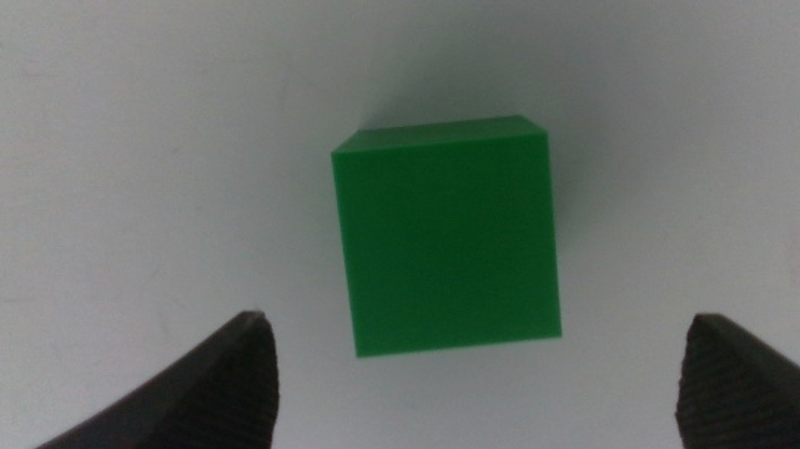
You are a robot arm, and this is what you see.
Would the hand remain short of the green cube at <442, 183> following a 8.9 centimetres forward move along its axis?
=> no
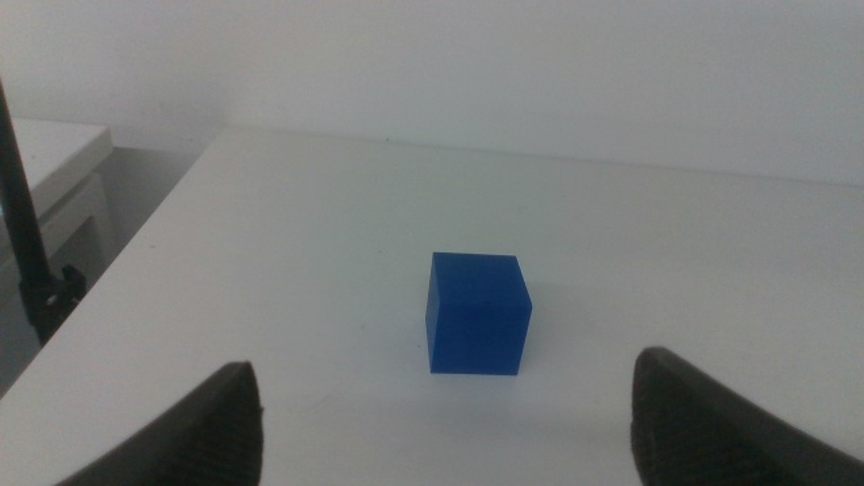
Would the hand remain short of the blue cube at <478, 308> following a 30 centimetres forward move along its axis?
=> no
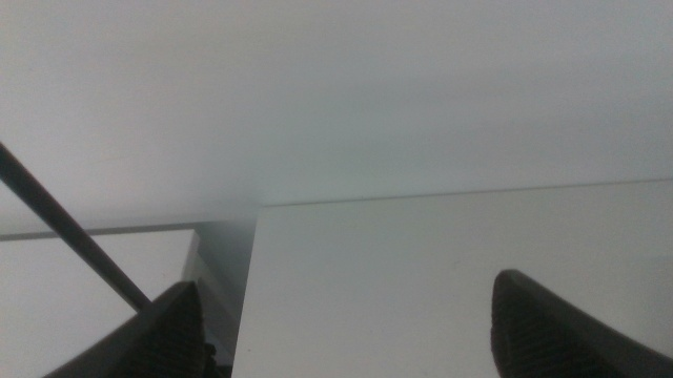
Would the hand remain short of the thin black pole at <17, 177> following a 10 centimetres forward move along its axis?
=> yes
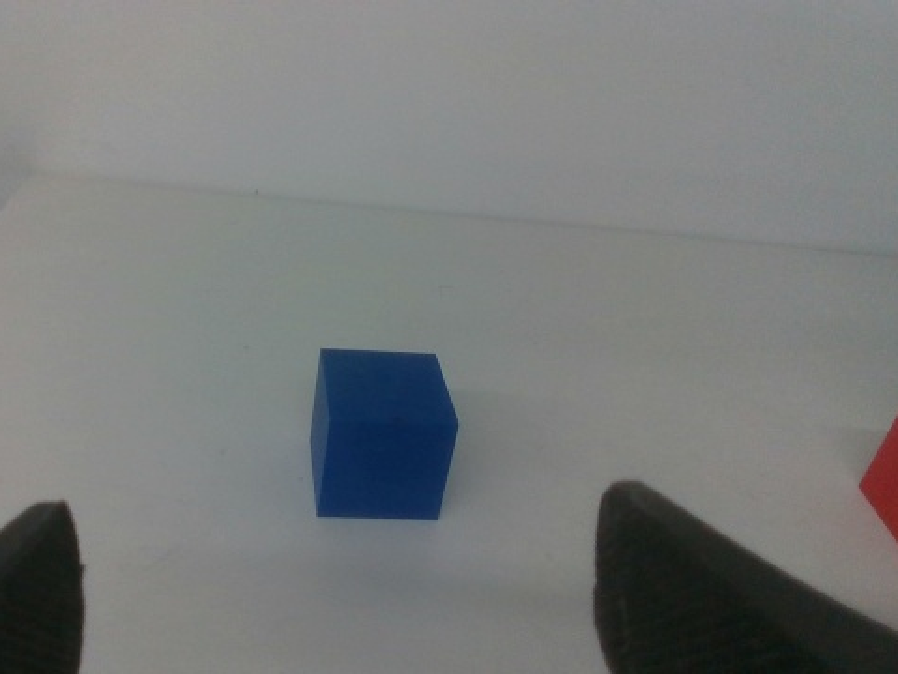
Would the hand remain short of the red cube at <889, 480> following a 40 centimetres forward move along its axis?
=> no
